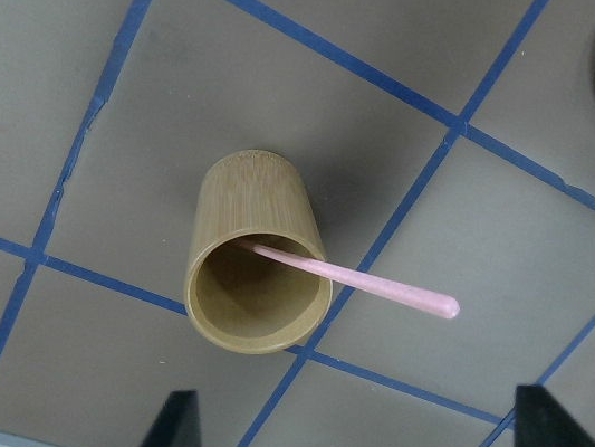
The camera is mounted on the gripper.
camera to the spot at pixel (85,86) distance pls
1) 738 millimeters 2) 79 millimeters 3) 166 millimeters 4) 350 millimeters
4
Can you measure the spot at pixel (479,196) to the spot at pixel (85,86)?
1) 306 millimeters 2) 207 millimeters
1
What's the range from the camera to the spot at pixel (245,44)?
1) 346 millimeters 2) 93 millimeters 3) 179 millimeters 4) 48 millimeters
1
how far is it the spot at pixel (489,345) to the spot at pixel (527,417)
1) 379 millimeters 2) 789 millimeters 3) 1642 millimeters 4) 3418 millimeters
1
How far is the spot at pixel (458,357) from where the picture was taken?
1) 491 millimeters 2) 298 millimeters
1
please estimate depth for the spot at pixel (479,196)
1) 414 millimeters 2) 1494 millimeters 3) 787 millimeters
1
